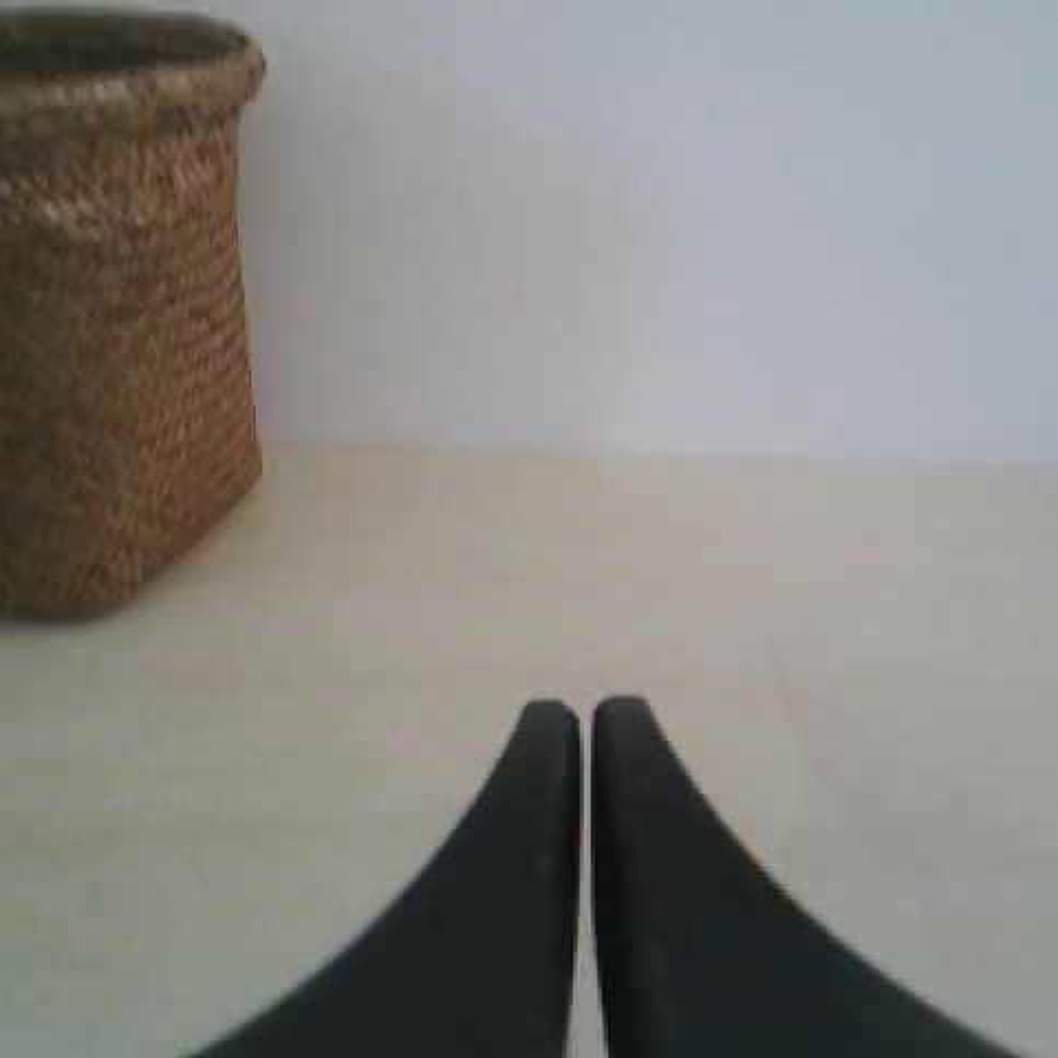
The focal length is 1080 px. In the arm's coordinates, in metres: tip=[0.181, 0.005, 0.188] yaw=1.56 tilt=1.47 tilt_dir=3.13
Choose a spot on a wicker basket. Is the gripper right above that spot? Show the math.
Wicker basket: pixel (76, 439)
Going straight down, the gripper lands: below the image
Error right in the image ≈ -0.215 m
Error up in the image ≈ 0.336 m
Image right, in the arm's axes = (cos(yaw), sin(yaw)) = (cos(1.56), sin(1.56)) = (0.011, 1.000)
Image up, in the arm's axes = (-sin(yaw), cos(yaw)) = (-1.000, 0.011)
Move = error right × image right + error up × image up = -0.215 × (0.011, 1.000) + 0.336 × (-1.000, 0.011) = (-0.338, -0.211) m
Goal = tip + move = (0.181, 0.005) + (-0.338, -0.211) = (-0.157, -0.206) m
Length of the move = √((-0.338)² + (-0.211)²) = 0.398 m
Lined up (within 0.02 m)? 0.398 ≥ 0.02, so no
